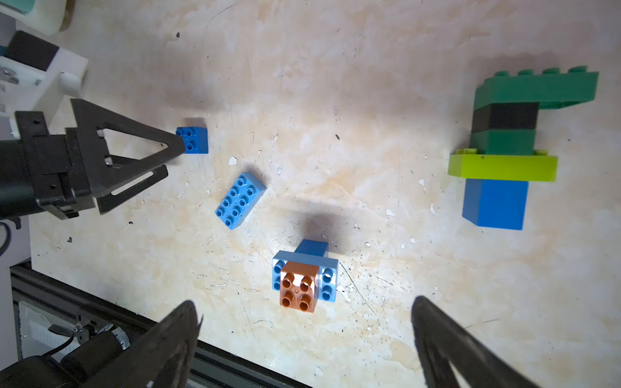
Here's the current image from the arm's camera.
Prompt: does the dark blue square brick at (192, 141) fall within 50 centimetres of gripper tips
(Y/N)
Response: Y

